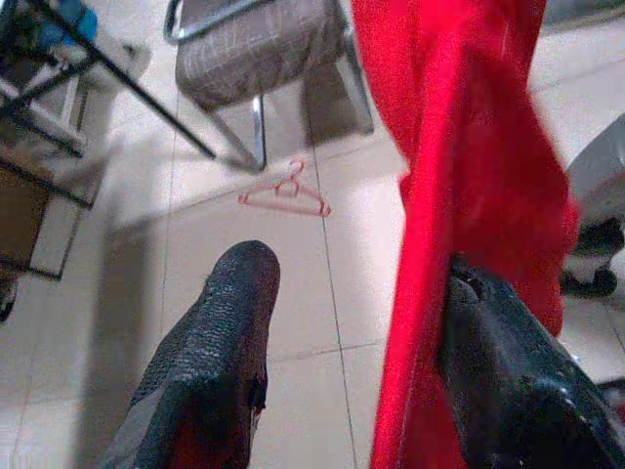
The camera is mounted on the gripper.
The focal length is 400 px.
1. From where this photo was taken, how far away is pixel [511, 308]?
7 centimetres
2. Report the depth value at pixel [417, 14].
10 centimetres
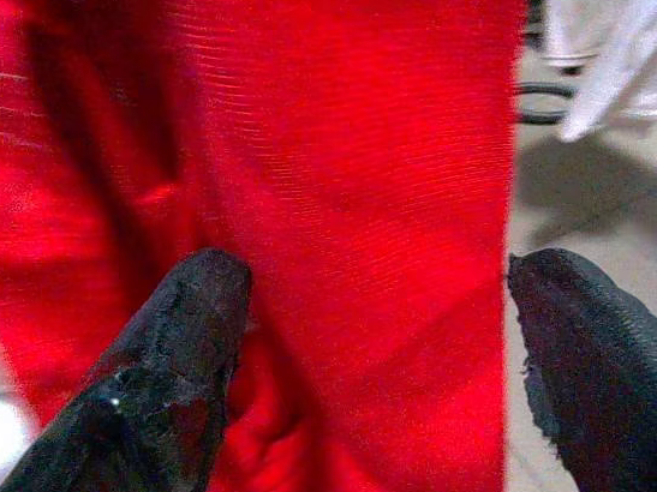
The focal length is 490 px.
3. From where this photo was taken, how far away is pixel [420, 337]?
12 centimetres
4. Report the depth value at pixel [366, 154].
9 centimetres
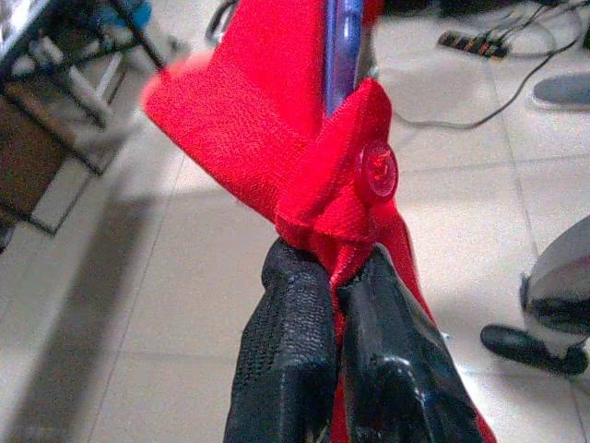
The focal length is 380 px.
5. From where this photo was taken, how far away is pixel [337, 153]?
7 centimetres
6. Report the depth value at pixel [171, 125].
10 centimetres
